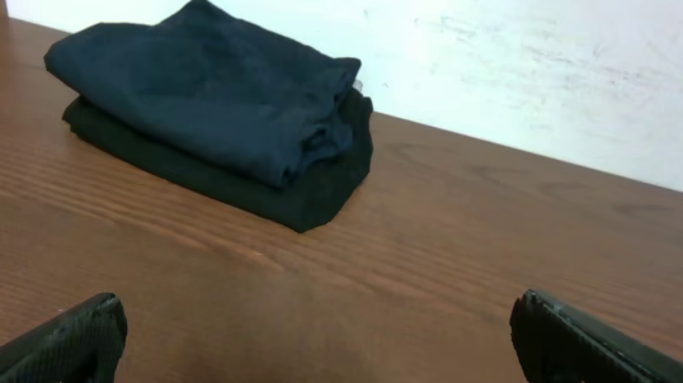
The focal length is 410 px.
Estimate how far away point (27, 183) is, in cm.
34.1
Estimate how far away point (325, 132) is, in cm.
39.1
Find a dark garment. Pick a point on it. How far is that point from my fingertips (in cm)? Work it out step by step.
Where the fingertips would meet: pixel (316, 313), depth: about 9.5 cm
Dark garment: pixel (220, 86), depth: about 43.3 cm
Ahead = object depth - fingertip depth = 43.3 - 9.5 = 33.8 cm
Right of the fingertips: about -10.4 cm
Down from the fingertips: about -11.9 cm
Distance = sqrt(ahead^2 + right^2 + down^2) = sqrt(33.8^2 + (-10.4)^2 + (-11.9)^2) = 37.3 cm
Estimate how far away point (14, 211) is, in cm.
31.4
